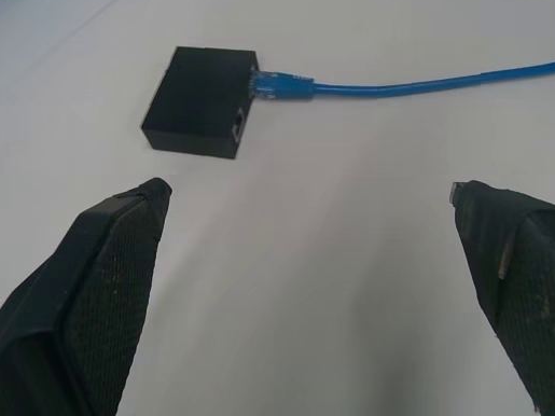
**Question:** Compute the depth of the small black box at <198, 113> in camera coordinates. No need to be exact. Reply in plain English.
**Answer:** The z-distance from the camera to the small black box at <198, 113> is 20 centimetres.

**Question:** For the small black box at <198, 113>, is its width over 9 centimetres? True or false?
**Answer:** false

